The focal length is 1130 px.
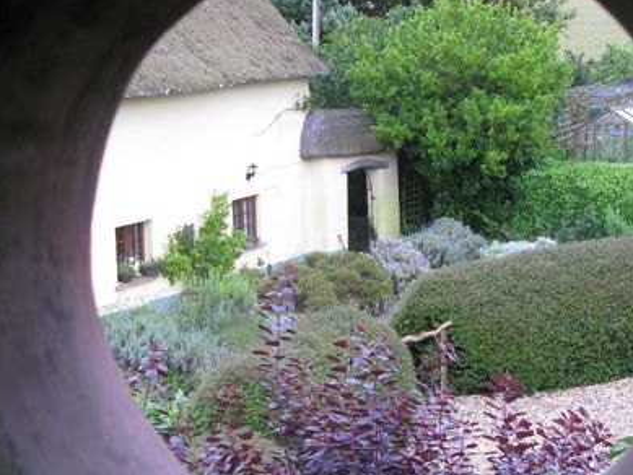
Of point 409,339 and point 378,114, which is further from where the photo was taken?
point 378,114

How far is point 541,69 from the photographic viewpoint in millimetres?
16800

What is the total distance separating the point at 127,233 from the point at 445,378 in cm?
538

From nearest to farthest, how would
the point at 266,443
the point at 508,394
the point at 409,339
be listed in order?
the point at 508,394
the point at 266,443
the point at 409,339

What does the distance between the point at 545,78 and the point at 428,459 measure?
1298cm

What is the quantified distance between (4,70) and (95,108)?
421 mm

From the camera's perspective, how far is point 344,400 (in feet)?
16.5

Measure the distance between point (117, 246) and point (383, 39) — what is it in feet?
23.1

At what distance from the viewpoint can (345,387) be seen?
198 inches

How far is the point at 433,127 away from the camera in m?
16.7

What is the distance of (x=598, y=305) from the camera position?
34.6 feet

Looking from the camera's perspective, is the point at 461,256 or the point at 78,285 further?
the point at 461,256

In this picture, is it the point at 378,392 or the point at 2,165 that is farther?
the point at 378,392

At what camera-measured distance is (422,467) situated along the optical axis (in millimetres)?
4632

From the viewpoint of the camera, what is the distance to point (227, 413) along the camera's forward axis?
18.3 feet

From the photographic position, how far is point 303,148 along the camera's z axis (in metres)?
16.3

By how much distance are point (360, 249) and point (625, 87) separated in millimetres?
8717

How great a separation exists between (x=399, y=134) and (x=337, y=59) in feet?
6.81

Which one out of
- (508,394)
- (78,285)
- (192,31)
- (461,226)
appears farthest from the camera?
(461,226)

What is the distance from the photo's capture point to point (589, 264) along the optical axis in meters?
11.0

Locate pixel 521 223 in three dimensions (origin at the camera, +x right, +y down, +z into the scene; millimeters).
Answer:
(3136, -212, 17143)

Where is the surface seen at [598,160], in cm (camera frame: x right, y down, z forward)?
(487, -134, 1931)

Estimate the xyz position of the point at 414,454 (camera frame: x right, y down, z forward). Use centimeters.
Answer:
(40, 90, 465)
